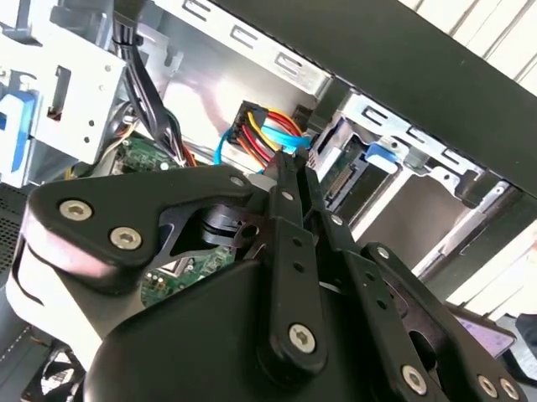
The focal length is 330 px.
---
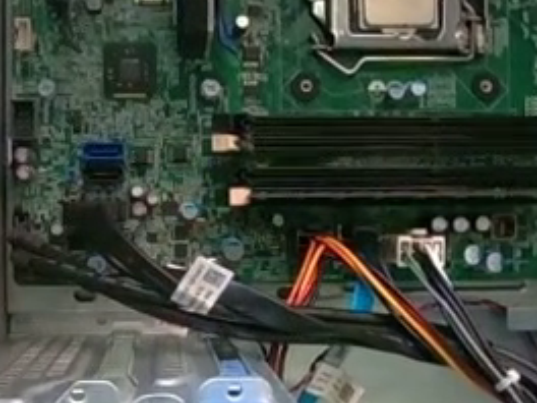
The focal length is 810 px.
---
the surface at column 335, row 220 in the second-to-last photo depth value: 13.2 cm
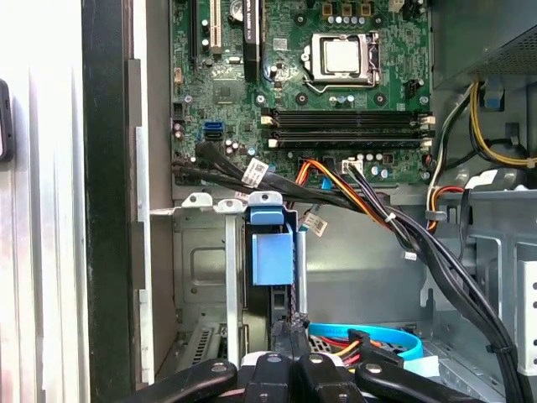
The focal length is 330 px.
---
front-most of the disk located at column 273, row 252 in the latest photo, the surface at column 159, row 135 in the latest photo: the disk located at column 273, row 252 in the latest photo
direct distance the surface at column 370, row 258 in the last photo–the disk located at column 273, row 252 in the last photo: 19.7 cm
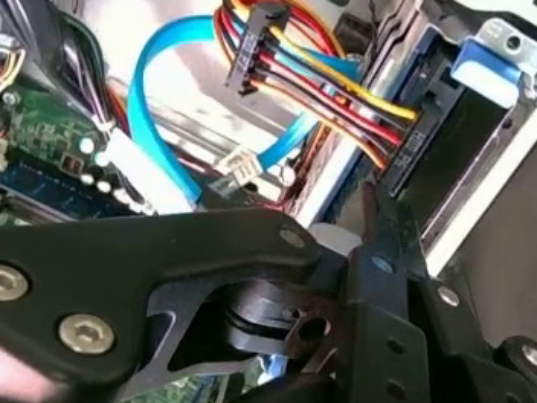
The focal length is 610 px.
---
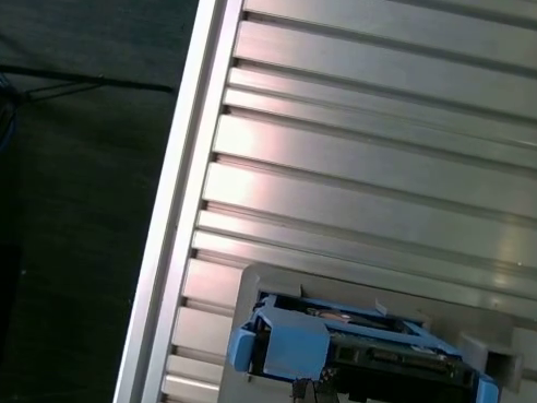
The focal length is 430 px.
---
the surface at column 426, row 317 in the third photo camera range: 33.8 cm
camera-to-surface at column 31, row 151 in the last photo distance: 123.6 cm
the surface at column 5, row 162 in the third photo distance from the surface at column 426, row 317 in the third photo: 44.1 cm
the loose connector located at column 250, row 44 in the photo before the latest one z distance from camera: 16.1 cm
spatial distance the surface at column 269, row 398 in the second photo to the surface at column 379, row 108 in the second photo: 17.6 cm
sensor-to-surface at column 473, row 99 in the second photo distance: 34.4 cm
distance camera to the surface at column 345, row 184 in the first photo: 19.1 cm
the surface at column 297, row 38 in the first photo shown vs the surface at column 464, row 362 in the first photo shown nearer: the surface at column 464, row 362 in the first photo shown
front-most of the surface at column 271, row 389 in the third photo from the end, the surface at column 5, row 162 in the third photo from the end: the surface at column 271, row 389 in the third photo from the end
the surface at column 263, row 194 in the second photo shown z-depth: 31.5 cm
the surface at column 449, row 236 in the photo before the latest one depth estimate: 16.8 cm
